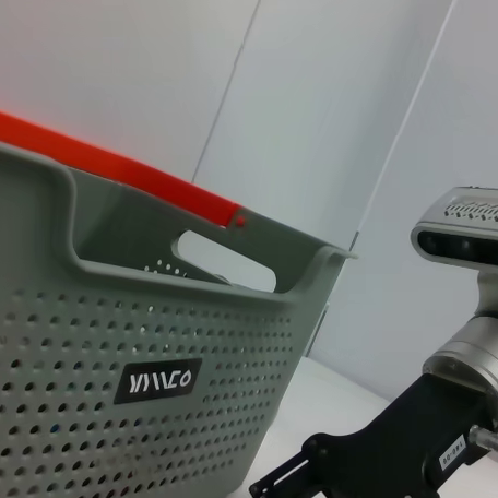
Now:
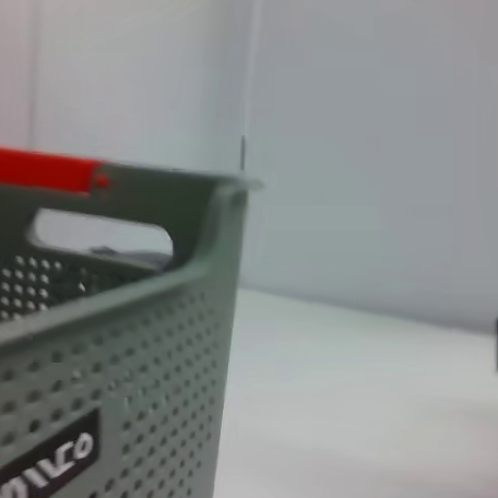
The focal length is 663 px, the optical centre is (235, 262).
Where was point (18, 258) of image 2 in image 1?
[159, 261]
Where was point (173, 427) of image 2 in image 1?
[237, 404]
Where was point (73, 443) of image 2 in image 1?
[181, 373]
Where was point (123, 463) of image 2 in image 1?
[201, 407]
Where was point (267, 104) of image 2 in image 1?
[385, 210]
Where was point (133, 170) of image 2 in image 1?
[265, 222]
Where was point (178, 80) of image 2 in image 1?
[318, 168]
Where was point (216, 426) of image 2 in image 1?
[264, 425]
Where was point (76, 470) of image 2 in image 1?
[177, 392]
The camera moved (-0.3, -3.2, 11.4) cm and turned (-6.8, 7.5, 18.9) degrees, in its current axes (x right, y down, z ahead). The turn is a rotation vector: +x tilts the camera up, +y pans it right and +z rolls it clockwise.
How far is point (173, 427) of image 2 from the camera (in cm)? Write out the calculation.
Same point in image 1: (237, 404)
Lens distortion: small
With the camera's turn undone = (237, 404) rotated by (6.8, -7.5, -18.9) degrees = (185, 331)
Disparity in y = 331 - 427 = -96 px
Pixels from centre = 331 - 262 = 69 px
Depth = (focal length · move down - pixels from centre · move ahead) / disparity = (663 · (-3.2) - 69 · 11.4) / (-96) = (-2121.6 - 786.6) / (-96) = -2908.2 / (-96) = 30.3 cm
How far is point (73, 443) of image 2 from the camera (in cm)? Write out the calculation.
Same point in image 1: (181, 373)
Lens distortion: small
With the camera's turn undone = (181, 373) rotated by (6.8, -7.5, -18.9) degrees = (122, 321)
Disparity in y = 321 - 443 = -122 px
Pixels from centre = 321 - 262 = 59 px
Depth = (focal length · move down - pixels from centre · move ahead) / disparity = (663 · (-3.2) - 59 · 11.4) / (-122) = (-2121.6 - 672.6) / (-122) = -2794.2 / (-122) = 22.9 cm
